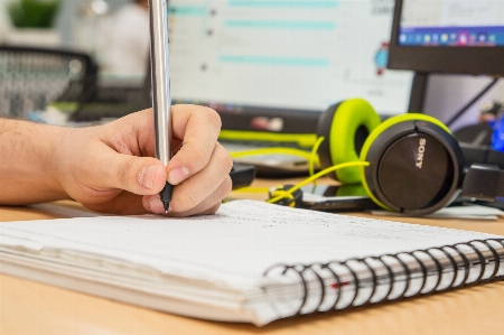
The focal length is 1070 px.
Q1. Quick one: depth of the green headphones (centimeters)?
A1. The range from the camera to the green headphones is 96.2 cm.

